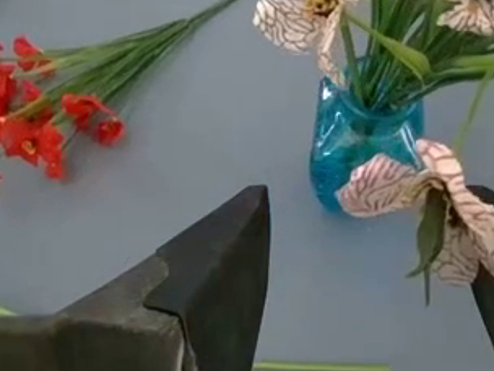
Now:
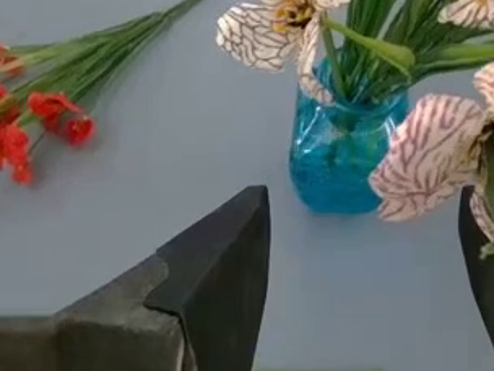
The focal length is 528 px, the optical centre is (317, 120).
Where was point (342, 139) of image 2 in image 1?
[359, 143]
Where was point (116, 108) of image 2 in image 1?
[143, 109]
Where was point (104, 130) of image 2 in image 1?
[133, 131]
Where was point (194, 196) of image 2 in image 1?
[216, 194]
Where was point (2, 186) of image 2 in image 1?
[37, 182]
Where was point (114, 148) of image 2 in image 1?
[141, 148]
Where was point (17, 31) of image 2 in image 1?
[50, 37]
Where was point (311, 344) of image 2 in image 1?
[326, 337]
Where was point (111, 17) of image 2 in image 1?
[139, 22]
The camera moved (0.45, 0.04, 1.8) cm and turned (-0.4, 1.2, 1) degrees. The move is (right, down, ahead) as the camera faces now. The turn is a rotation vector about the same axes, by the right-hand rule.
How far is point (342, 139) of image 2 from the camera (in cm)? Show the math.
In image 1: (359, 143)
Lens distortion: small
Corrected for the turn = (359, 143) rotated by (0.4, -1.2, -1) degrees = (348, 139)
Disparity in x = 348 − 342 = 6 px, too small to triangulate
Depth by eye ≈ 28.9 cm
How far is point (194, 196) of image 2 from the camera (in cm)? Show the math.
In image 1: (216, 194)
Lens distortion: small
Corrected for the turn = (216, 194) rotated by (0.4, -1.2, -1) degrees = (206, 192)
Disparity in x = 206 − 194 = 12 px
Pixels from centre = 206 − 317 = -111 px
Depth = (focal length × move right − pixels from centre × move ahead) ÷ disparity = (528 × 0.45 − (-111) × 1.8) ÷ 12 = (237.6 − (-199.8)) ÷ 12 = 437.4 ÷ 12 = 36.4 cm
